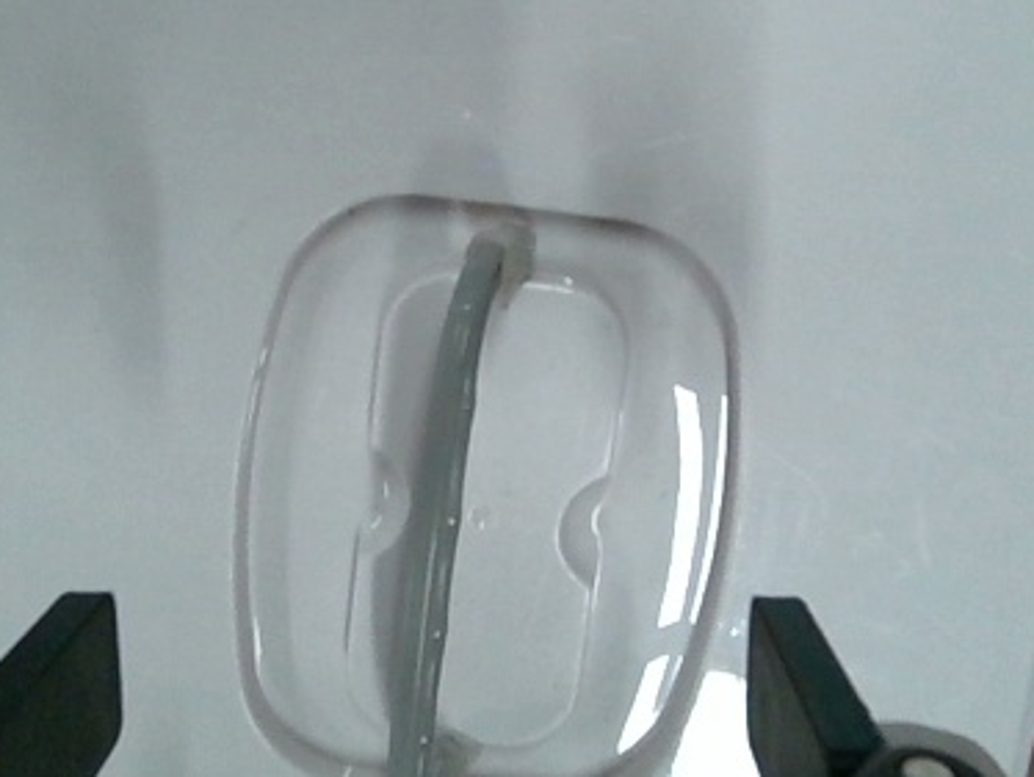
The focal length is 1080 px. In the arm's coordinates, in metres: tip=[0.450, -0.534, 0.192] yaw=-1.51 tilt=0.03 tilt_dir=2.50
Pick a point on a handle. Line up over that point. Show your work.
Handle: pixel (427, 761)
Going straight down, the gripper lands at: (453, 536)
Gap right in the image: about -0.007 m
Gap up in the image: about -0.047 m
Image right, in the arm's axes = (cos(yaw), sin(yaw)) = (cos(-1.51), sin(-1.51)) = (0.061, -0.998)
Image up, in the arm's axes = (-sin(yaw), cos(yaw)) = (0.998, 0.061)
Move = gap right * image right + gap up * image up = -0.007 * (0.061, -0.998) + (-0.047) * (0.998, 0.061) = (-0.047, 0.004) m
Target = tip + move = (0.450, -0.534) + (-0.047, 0.004) = (0.403, -0.530) m
Distance to move = sqrt((-0.047)^2 + 0.004^2) = 0.047 m
Lined up already (within 0.02 m)? 0.047 >= 0.02, so no
